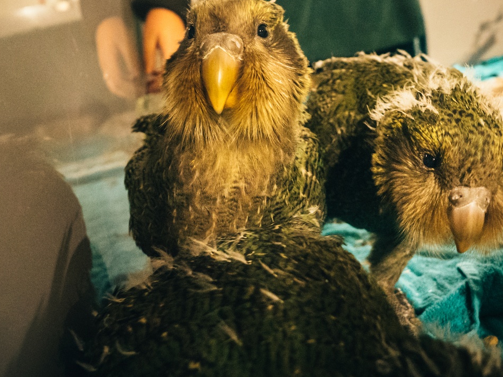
Across, is the kakapo chick at (226, 131) bigger than 30 cm? Yes or no? No.
